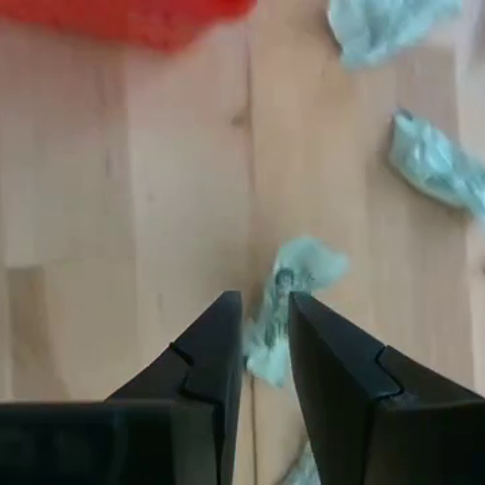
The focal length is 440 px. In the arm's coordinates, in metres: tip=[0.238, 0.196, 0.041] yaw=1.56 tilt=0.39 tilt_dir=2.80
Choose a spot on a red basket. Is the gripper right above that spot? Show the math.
Red basket: pixel (105, 22)
Where the gripper would land: (241, 291)
Offset right in the image ~ -0.049 m
Offset up in the image ~ 0.092 m
Image right, in the arm's axes = (cos(yaw), sin(yaw)) = (cos(1.56), sin(1.56)) = (0.011, 1.000)
Image up, in the arm's axes = (-sin(yaw), cos(yaw)) = (-1.000, 0.011)
Move = offset right * image right + offset up * image up = -0.049 * (0.011, 1.000) + 0.092 * (-1.000, 0.011) = (-0.093, -0.048) m
Goal = tip + move = (0.238, 0.196) + (-0.093, -0.048) = (0.145, 0.148) m
Distance to move = sqrt((-0.093)**2 + (-0.048)**2) = 0.105 m
Lined up (within 0.02 m)? 0.105 >= 0.02, so no
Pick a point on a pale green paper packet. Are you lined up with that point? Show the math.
Pale green paper packet: pixel (446, 174)
Where the gripper would land: (241, 291)
Offset right in the image ~ 0.080 m
Offset up in the image ~ 0.045 m
Image right, in the arm's axes = (cos(yaw), sin(yaw)) = (cos(1.56), sin(1.56)) = (0.011, 1.000)
Image up, in the arm's axes = (-sin(yaw), cos(yaw)) = (-1.000, 0.011)
Move = offset right * image right + offset up * image up = 0.080 * (0.011, 1.000) + 0.045 * (-1.000, 0.011) = (-0.044, 0.080) m
Goal = tip + move = (0.238, 0.196) + (-0.044, 0.080) = (0.194, 0.276) m
Distance to move = sqrt((-0.044)**2 + 0.080**2) = 0.091 m
Lined up (within 0.02 m)? 0.091 >= 0.02, so no
